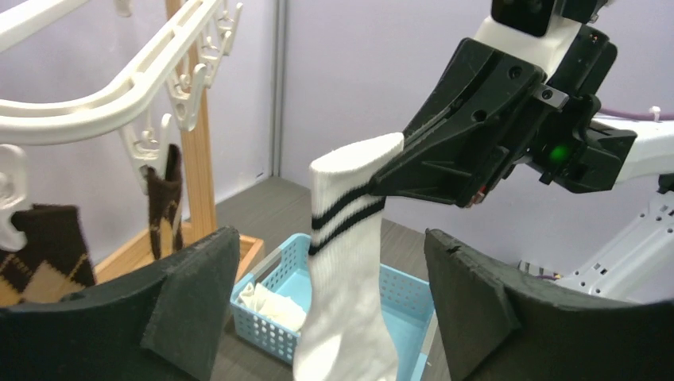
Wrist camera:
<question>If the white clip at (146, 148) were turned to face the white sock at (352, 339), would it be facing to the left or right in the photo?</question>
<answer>right</answer>
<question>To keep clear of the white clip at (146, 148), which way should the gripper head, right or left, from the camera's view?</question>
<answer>right</answer>
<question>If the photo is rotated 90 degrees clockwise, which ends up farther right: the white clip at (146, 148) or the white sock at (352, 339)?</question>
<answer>the white clip</answer>
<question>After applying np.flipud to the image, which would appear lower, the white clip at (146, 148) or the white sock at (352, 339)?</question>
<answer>the white clip</answer>
